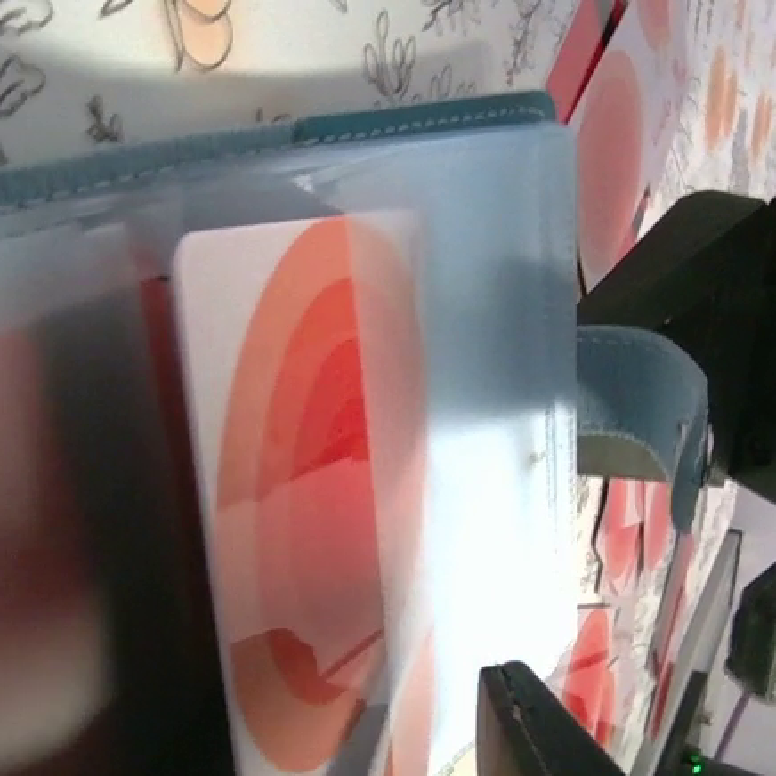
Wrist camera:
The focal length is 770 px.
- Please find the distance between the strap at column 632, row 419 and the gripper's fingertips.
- Around 7.0 cm, I'd say.
